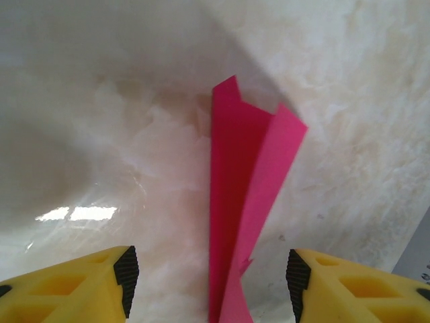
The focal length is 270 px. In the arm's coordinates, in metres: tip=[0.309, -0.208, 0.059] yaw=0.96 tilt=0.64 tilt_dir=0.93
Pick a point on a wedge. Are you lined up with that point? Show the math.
Wedge: pixel (245, 202)
Spot straight below the gripper: (153, 198)
Gap right in the image ≈ 0.057 m
Gap up in the image ≈ -0.021 m
Image right, in the arm's axes = (cos(yaw), sin(yaw)) = (cos(0.96), sin(0.96)) = (0.574, 0.819)
Image up, in the arm's axes = (-sin(yaw), cos(yaw)) = (-0.819, 0.574)
Move = gap right × image right + gap up × image up = 0.057 × (0.574, 0.819) + (-0.021) × (-0.819, 0.574) = (0.050, 0.035) m
Goal = tip + move = (0.309, -0.208) + (0.050, 0.035) = (0.359, -0.173) m
Length of the move = √(0.050² + 0.035²) = 0.061 m
Lined up (within 0.02 m)? 0.061 ≥ 0.02, so no
